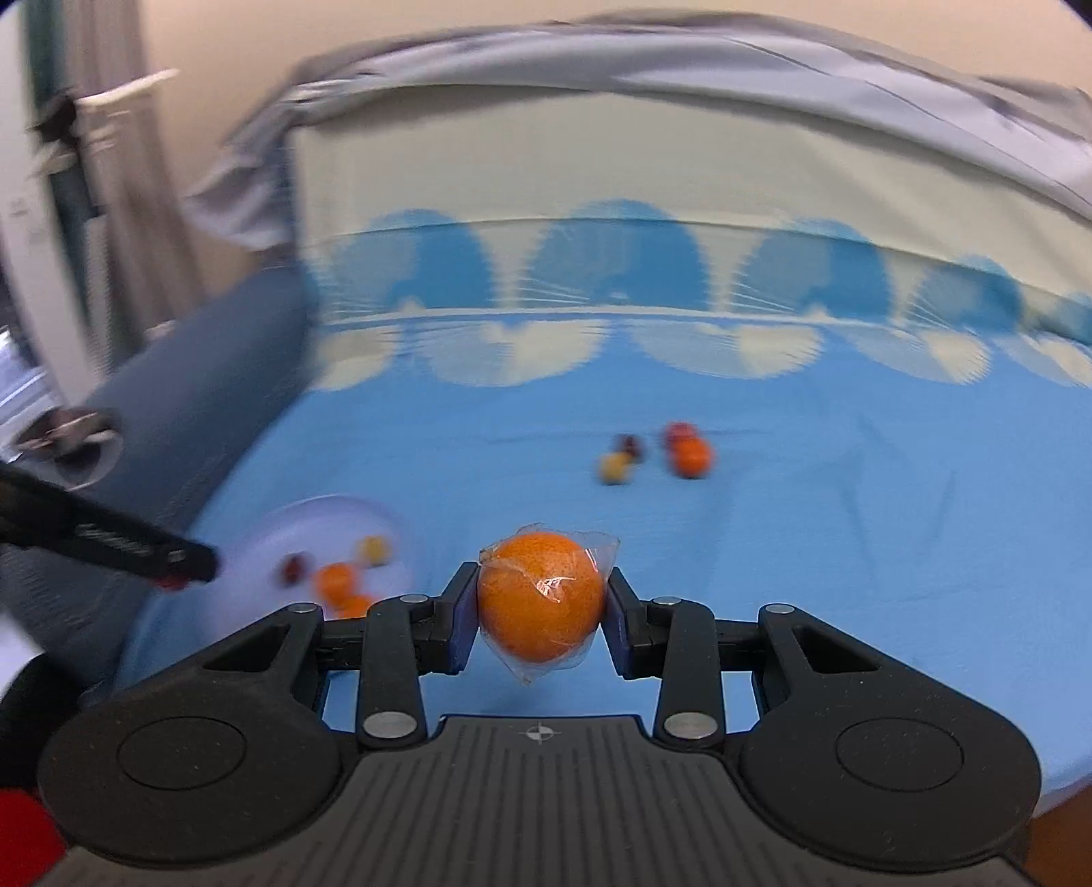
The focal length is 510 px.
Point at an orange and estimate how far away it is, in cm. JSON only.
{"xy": [540, 586], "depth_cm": 12.0}
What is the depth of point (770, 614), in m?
0.089
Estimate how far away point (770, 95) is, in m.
0.513
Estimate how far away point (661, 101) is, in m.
0.560
